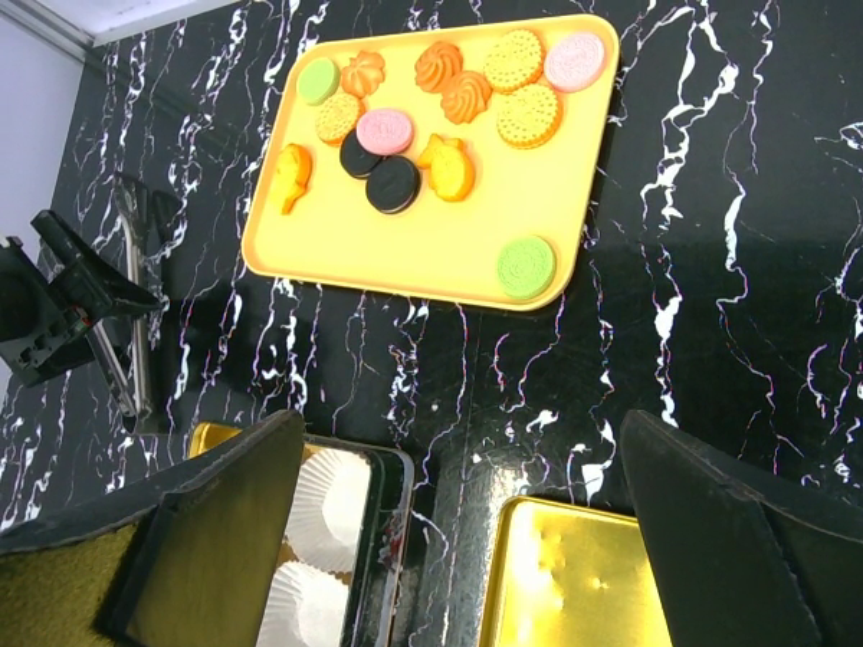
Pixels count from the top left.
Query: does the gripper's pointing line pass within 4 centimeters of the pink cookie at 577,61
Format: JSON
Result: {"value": false}
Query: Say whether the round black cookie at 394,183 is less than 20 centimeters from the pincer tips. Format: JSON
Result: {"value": false}
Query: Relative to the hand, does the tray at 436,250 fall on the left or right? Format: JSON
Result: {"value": "left"}
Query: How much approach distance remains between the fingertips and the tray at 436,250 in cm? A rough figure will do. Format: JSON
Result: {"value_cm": 25}
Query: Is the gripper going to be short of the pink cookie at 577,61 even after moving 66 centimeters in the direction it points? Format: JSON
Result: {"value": false}
